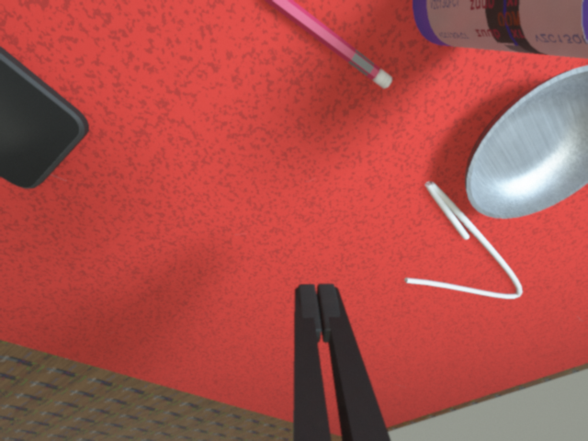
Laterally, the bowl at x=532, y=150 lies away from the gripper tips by 0.172 meters to the right.
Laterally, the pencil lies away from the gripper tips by 0.015 meters to the right.
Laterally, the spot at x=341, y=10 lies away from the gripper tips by 0.020 meters to the right.
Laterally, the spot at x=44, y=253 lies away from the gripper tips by 0.210 meters to the left.
